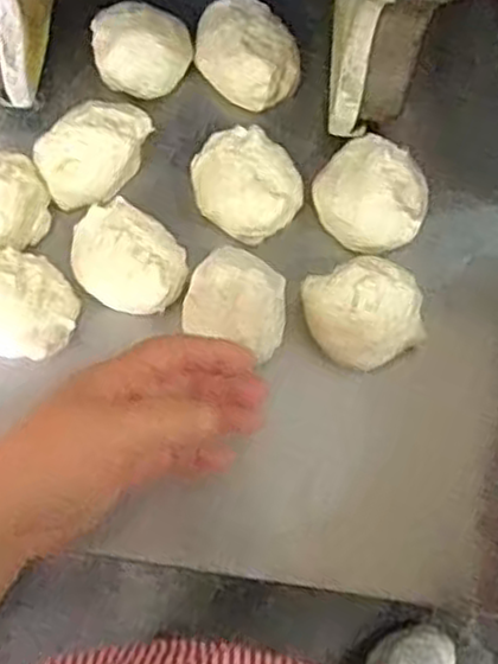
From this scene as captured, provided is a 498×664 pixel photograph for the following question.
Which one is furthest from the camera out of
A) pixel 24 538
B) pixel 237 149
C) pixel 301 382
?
pixel 301 382

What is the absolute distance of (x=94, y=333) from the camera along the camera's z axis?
53.8 cm

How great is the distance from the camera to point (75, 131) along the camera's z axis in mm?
522

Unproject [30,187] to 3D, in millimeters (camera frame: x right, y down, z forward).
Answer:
(-140, -92, 525)

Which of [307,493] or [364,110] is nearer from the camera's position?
[364,110]

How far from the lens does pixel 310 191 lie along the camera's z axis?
0.554 meters

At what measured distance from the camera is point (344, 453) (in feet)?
4.121

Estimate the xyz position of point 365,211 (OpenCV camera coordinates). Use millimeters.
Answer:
(72, -75, 528)

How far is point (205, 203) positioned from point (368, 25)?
0.147 metres

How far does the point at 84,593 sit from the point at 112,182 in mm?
840

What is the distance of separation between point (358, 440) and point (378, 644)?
0.275m

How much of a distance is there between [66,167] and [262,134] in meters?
0.128

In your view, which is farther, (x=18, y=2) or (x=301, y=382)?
(x=301, y=382)

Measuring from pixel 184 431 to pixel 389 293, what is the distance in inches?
6.92

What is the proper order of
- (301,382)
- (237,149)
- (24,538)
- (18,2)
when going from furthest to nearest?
(301,382) > (237,149) > (18,2) > (24,538)

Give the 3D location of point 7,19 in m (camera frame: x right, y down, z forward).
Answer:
(-0.146, -0.189, 0.487)

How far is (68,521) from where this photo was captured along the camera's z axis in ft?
1.242

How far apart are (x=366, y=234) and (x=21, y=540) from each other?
0.278 meters

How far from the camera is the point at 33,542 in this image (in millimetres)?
378

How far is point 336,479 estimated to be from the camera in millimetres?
1247

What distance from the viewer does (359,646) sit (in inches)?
49.18

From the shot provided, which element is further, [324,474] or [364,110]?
[324,474]

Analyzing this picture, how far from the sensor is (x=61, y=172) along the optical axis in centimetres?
52.9
